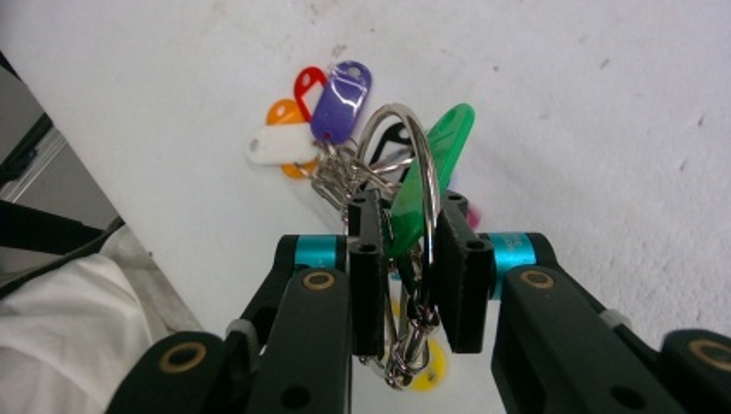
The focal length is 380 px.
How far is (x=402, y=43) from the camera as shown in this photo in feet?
0.625

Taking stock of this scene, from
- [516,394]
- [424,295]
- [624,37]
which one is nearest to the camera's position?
[516,394]

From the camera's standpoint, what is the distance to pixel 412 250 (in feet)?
0.373

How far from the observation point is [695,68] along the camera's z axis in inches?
5.82

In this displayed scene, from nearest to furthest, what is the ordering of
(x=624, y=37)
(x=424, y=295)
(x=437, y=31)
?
(x=424, y=295) → (x=624, y=37) → (x=437, y=31)

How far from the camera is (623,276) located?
0.475 ft

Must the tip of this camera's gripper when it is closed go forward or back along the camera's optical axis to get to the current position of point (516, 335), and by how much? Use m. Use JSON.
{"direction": "back", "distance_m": 0.046}

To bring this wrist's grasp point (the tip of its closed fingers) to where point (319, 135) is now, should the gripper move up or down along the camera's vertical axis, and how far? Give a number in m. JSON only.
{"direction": "up", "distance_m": 0.044}

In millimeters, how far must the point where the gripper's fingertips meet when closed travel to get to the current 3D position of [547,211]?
82

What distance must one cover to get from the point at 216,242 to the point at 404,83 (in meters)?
0.134

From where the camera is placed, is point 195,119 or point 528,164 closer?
point 528,164

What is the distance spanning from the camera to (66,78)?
0.279 meters

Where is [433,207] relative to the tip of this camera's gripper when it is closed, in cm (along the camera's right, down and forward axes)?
(0.9, -0.8, -1.4)

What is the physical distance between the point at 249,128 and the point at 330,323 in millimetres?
178

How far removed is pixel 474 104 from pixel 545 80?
3.1 cm

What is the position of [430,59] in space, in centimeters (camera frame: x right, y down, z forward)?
(3.3, -7.3, 18.4)

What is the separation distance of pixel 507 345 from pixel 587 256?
100 mm

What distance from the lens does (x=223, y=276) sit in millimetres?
206

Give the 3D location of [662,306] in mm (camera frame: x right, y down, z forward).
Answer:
(112, 37, 139)

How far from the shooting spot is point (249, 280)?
0.200 meters

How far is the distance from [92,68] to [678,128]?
1.156 ft

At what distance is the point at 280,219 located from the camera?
0.653 ft

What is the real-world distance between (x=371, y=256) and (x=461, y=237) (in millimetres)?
21

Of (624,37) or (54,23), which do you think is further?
(54,23)

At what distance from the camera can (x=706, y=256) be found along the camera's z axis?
0.451 ft

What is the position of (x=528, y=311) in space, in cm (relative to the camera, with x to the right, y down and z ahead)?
(2.8, 1.7, 6.2)

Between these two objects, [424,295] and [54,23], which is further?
[54,23]
